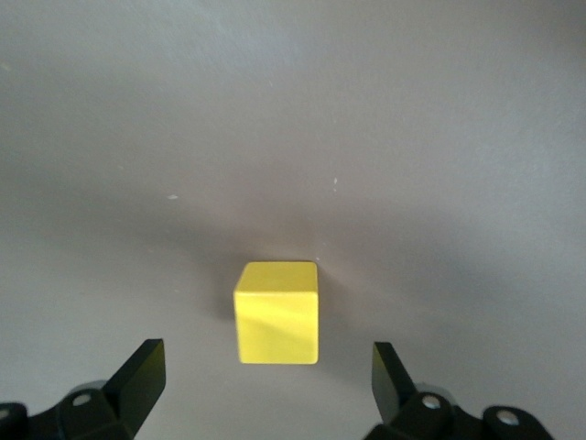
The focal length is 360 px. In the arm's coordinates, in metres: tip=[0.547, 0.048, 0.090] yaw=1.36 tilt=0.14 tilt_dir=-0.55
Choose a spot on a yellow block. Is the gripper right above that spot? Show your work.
Yellow block: pixel (276, 292)
Going straight down, the gripper lands at: (280, 301)
Gap right in the image ≈ -0.002 m
Gap up in the image ≈ 0.005 m
Image right, in the arm's axes = (cos(yaw), sin(yaw)) = (cos(1.36), sin(1.36)) = (0.209, 0.978)
Image up, in the arm's axes = (-sin(yaw), cos(yaw)) = (-0.978, 0.209)
Move = gap right × image right + gap up × image up = -0.002 × (0.209, 0.978) + 0.005 × (-0.978, 0.209) = (-0.005, -0.001) m
New position = tip + move = (0.547, 0.048) + (-0.005, -0.001) = (0.542, 0.047) m
Distance to move = √((-0.005)² + (-0.001)²) = 0.005 m
Lined up (within 0.02 m)? 0.005 < 0.02, so yes
